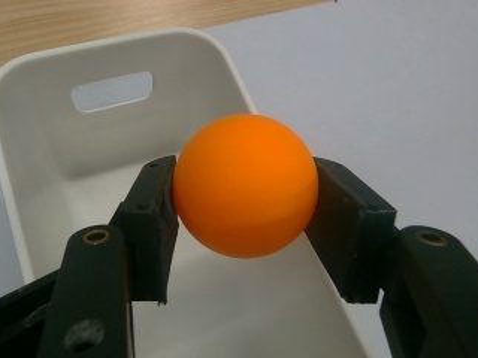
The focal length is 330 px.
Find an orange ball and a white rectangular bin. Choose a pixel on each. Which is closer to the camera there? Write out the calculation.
Orange ball: pixel (262, 220), depth ≈ 7.9 cm
White rectangular bin: pixel (78, 127), depth ≈ 17.2 cm
Depths: 7.9 < 17.2
Closer to the camera: orange ball
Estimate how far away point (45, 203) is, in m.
0.155
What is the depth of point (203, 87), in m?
0.166
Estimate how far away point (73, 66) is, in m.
0.140
